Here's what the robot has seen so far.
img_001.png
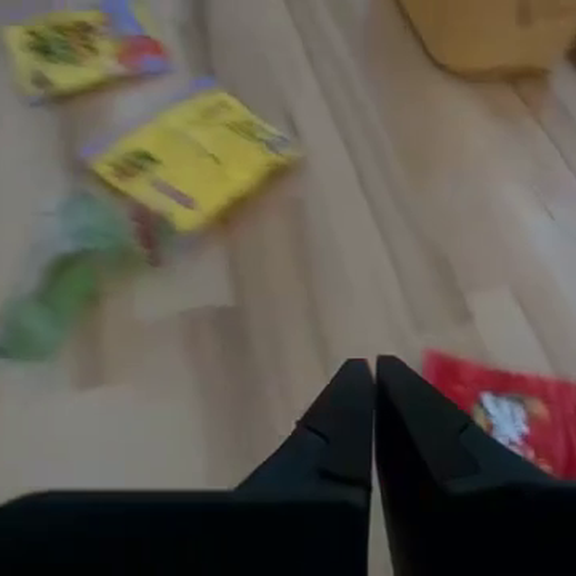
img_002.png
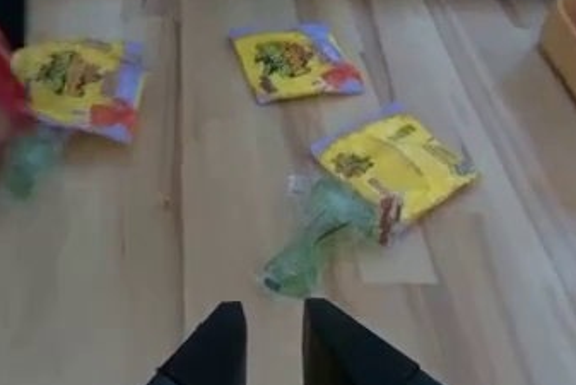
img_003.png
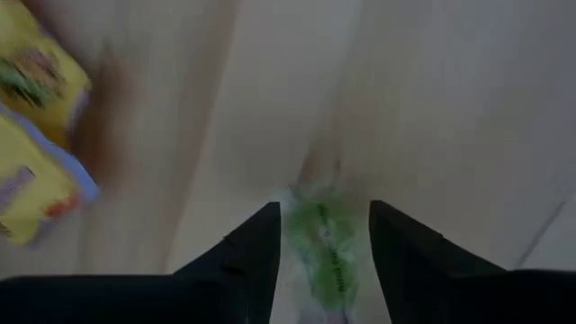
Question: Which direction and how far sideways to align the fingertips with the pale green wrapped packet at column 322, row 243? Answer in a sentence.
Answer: Centering the tool tip on the pale green wrapped packet at column 322, row 243 calls for a sideways translation of 0.002 m right.

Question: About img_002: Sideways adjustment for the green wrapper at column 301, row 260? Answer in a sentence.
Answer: The left/right gap between the gripper fingers and the green wrapper at column 301, row 260 measures 0.037 m right.

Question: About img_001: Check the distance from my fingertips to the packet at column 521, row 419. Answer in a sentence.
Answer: Distance from the claw tips to the packet at column 521, row 419 is estimated at 0.116 m.

